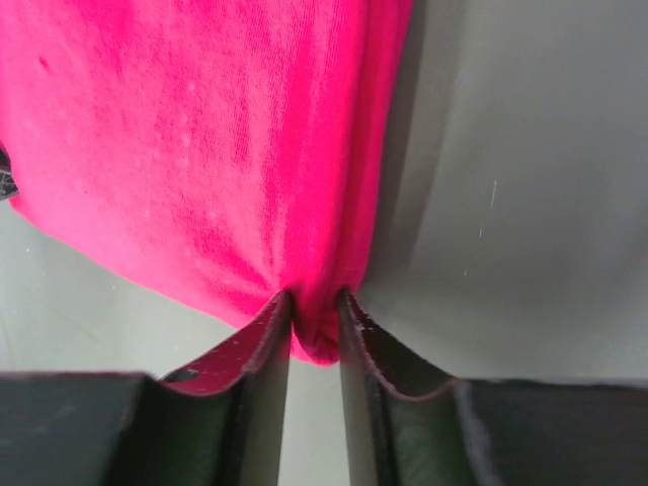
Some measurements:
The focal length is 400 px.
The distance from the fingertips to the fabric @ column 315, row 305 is 0.4 inches.
